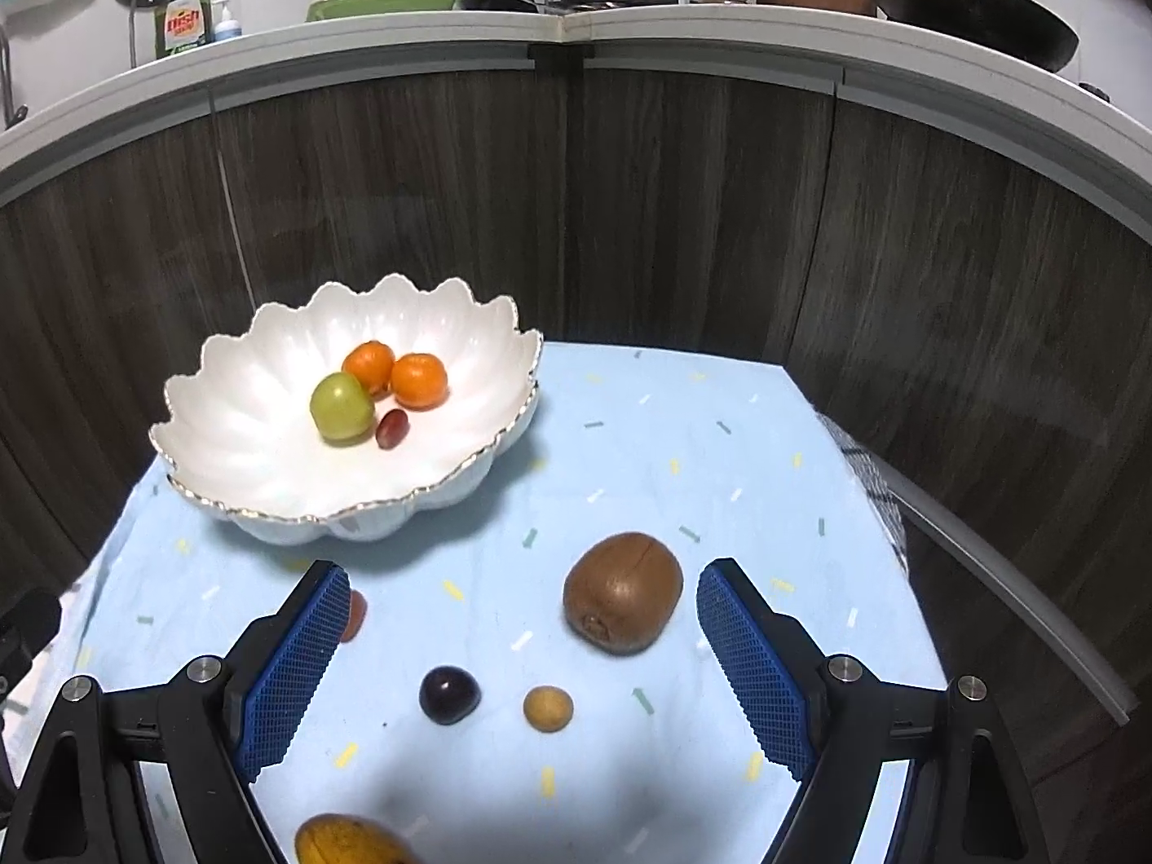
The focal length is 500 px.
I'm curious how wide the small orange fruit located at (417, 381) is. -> About 1.7 inches.
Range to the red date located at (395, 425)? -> About 13.7 inches.
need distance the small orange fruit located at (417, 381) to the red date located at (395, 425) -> About 1.6 inches.
